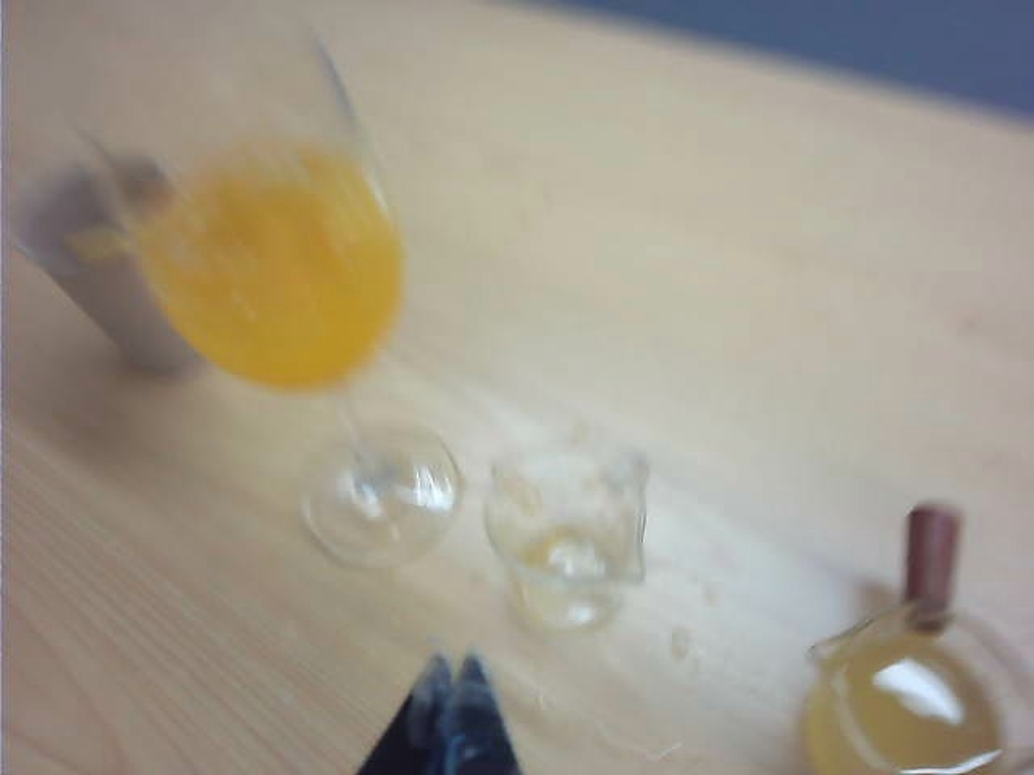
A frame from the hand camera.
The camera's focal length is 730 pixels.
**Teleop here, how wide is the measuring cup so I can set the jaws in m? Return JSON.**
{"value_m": 0.070}

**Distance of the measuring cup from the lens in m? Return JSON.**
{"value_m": 0.338}

